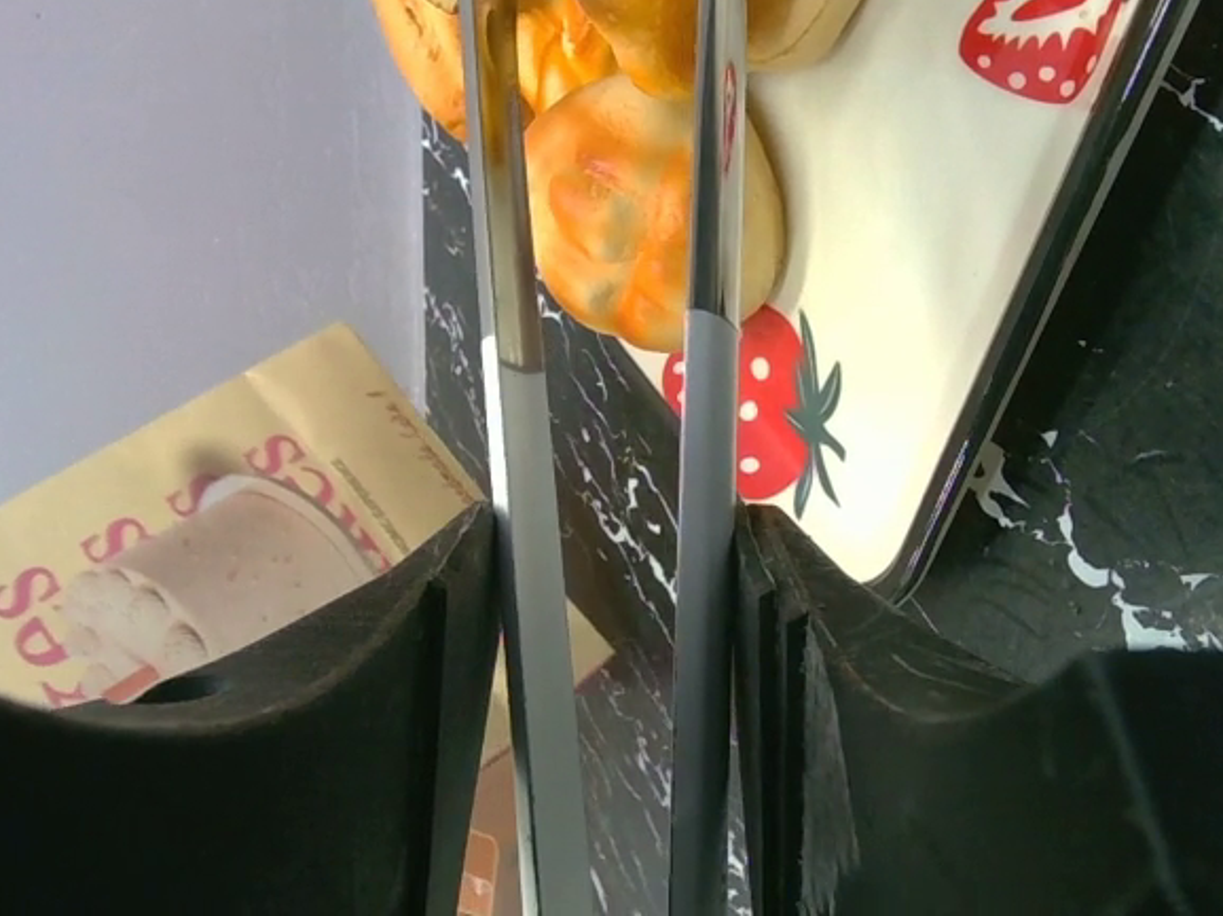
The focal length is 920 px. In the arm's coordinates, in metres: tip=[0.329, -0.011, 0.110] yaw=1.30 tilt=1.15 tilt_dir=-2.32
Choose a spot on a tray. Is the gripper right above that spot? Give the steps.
Tray: at (946, 138)
Going straight down, the gripper lands at: (989, 424)
Error right in the picture ≈ -0.033 m
Error up in the picture ≈ 0.051 m
Picture right, in the arm's axes = (cos(yaw), sin(yaw)) = (cos(1.30), sin(1.30)) = (0.267, 0.964)
Picture up, in the arm's axes = (-sin(yaw), cos(yaw)) = (-0.964, 0.267)
Move = error right × picture right + error up × picture up = -0.033 × (0.267, 0.964) + 0.051 × (-0.964, 0.267) = (-0.058, -0.018) m
Goal = tip + move = (0.329, -0.011) + (-0.058, -0.018) = (0.271, -0.029) m
Length of the move = √((-0.058)² + (-0.018)²) = 0.061 m
Lined up (within 0.02 m)? 0.061 ≥ 0.02, so no
